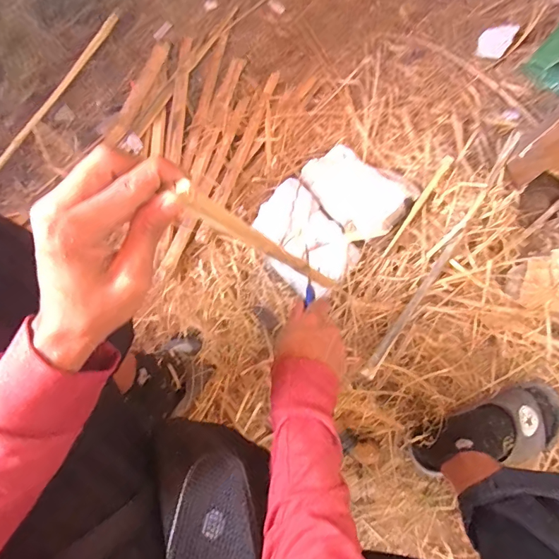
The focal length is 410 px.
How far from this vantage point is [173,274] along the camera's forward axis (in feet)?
2.552

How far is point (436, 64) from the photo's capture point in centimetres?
95.8

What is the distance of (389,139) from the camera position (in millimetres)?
883

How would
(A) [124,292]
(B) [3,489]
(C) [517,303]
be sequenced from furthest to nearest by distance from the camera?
1. (C) [517,303]
2. (B) [3,489]
3. (A) [124,292]

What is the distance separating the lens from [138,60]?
0.997 metres

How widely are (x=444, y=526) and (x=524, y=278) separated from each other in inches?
17.30

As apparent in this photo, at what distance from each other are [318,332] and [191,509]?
0.686ft

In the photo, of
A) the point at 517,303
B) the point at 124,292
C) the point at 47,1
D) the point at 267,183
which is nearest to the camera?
the point at 124,292

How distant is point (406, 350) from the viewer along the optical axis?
70.7 cm

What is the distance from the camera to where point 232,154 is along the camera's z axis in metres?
0.871

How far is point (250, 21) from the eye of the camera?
100.9cm

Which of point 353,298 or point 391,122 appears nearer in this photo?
point 353,298

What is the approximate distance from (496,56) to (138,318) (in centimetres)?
97.1

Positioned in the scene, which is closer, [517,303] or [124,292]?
[124,292]

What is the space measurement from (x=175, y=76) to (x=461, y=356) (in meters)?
0.832

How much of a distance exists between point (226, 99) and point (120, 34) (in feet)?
1.096

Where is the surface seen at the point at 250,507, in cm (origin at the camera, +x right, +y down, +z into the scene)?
(-2.4, 19.4, 35.3)

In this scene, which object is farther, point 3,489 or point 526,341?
point 526,341

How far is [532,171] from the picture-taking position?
0.723 meters

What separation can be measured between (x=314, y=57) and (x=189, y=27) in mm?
315

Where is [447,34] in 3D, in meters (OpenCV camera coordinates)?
(0.399, -0.582, 0.982)

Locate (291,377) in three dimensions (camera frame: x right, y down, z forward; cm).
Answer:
(1.2, 9.7, 40.9)

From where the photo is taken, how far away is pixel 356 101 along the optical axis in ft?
2.980
